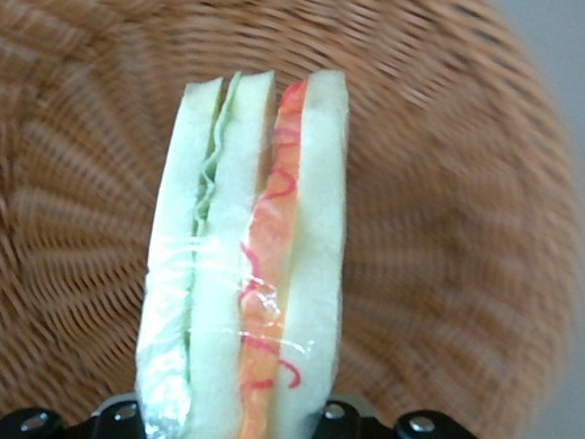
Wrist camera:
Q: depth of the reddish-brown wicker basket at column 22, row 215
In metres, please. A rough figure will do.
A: 0.25 m
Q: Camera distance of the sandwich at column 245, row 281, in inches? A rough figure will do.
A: 5 in
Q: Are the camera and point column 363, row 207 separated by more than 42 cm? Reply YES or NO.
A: NO
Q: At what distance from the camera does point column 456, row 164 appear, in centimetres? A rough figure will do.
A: 22 cm
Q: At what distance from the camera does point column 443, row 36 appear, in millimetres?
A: 179 mm
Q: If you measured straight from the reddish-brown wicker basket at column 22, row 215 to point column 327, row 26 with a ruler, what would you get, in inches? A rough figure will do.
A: 7 in
